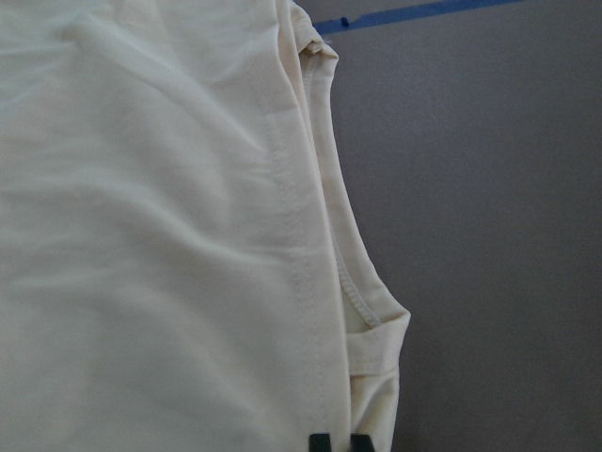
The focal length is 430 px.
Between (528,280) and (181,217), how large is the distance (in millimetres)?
160

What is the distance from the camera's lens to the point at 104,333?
0.19m

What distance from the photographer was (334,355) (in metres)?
0.17

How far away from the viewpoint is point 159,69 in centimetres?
23.9

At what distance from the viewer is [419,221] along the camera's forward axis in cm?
20.6

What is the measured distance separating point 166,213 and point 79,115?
0.08 metres

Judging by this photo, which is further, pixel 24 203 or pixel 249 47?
pixel 249 47

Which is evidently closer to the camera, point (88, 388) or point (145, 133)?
point (88, 388)

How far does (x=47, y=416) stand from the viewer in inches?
7.07

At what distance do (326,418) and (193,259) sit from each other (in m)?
0.09

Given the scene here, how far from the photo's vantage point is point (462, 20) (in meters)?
0.25

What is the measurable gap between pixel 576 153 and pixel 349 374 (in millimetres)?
153

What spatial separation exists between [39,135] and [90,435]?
15.4 centimetres

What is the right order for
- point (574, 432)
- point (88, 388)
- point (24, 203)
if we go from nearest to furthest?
1. point (574, 432)
2. point (88, 388)
3. point (24, 203)

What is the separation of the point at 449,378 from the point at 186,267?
0.12m

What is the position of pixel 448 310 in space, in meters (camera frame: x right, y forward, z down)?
(0.063, 0.188, 0.037)

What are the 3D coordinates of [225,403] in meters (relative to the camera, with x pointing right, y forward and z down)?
(-0.031, 0.176, 0.072)

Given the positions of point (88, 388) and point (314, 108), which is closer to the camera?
point (88, 388)

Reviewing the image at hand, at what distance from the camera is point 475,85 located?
232 millimetres

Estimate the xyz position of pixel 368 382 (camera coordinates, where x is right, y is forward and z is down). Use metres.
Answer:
(0.026, 0.172, 0.063)

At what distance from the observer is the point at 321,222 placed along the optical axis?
0.659 feet

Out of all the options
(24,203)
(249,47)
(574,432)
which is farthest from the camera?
(249,47)

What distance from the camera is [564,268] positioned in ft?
0.62
